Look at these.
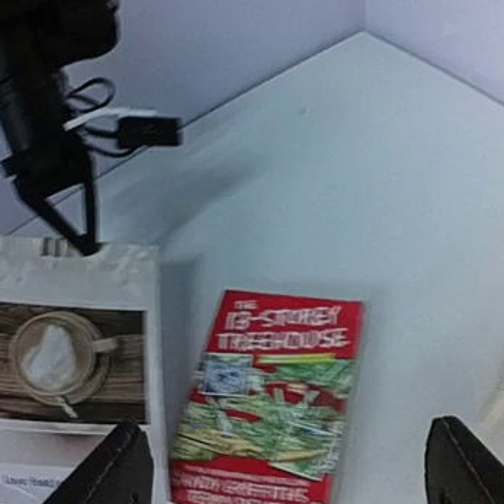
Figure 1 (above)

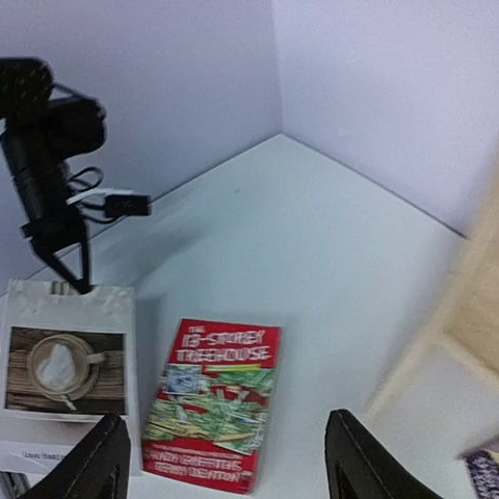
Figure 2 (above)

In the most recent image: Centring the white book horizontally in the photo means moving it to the right.
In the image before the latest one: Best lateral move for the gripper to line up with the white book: left.
